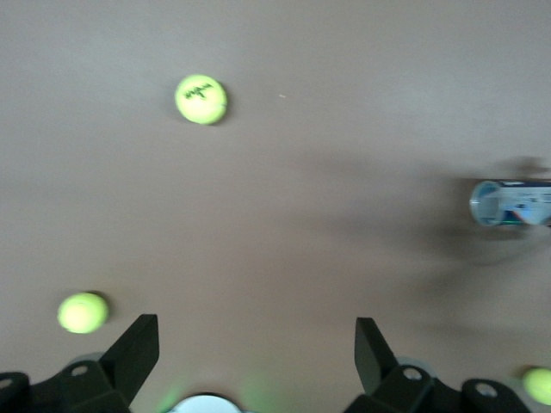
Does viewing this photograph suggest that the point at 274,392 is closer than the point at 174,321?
No

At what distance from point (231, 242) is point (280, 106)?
0.803ft

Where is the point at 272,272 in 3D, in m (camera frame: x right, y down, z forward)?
(-0.010, 0.113, 0.609)

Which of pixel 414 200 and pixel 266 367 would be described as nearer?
pixel 414 200

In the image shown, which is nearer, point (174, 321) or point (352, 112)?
point (352, 112)

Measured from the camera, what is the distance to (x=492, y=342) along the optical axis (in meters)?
0.684

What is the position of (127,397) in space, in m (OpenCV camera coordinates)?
(-0.055, 0.069, 0.122)

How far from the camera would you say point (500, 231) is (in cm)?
61.5

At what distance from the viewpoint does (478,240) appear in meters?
0.617

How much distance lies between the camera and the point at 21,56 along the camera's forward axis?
1.598 ft

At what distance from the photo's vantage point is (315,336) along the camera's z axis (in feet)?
2.148

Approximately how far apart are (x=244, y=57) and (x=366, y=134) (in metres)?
0.229

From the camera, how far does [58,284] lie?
593 millimetres

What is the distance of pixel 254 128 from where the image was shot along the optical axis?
1.756ft

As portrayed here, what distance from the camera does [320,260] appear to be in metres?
0.608

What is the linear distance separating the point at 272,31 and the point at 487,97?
36.5 centimetres

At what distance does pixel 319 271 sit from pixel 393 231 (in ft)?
0.500

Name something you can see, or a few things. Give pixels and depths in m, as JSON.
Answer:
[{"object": "can", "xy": [512, 204], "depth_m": 0.529}]
